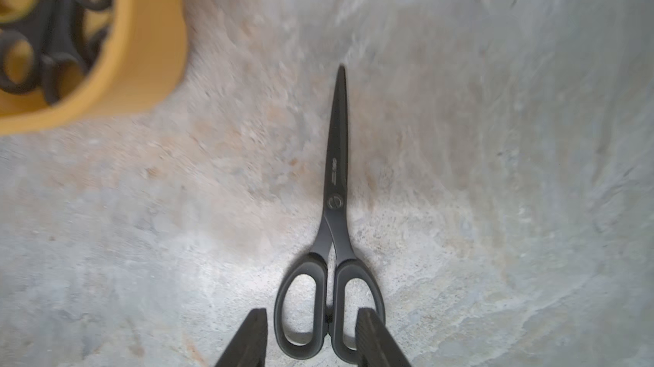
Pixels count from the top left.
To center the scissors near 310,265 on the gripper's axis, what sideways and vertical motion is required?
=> 0.001 m to the left, then 0.036 m down
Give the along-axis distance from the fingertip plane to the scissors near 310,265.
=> 0.060 m
